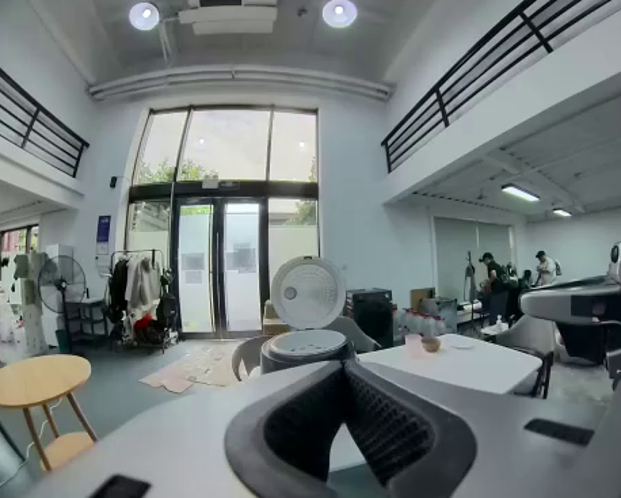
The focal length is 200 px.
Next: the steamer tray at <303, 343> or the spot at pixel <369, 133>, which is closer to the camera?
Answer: the steamer tray at <303, 343>
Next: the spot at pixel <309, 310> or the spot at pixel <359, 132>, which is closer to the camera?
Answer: the spot at pixel <309, 310>
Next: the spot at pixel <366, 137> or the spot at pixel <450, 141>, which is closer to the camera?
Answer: the spot at pixel <450, 141>
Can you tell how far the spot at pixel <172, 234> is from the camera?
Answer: about 3.99 m
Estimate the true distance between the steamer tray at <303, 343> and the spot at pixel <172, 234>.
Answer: about 4.45 m
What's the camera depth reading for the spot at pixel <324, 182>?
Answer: about 4.24 m
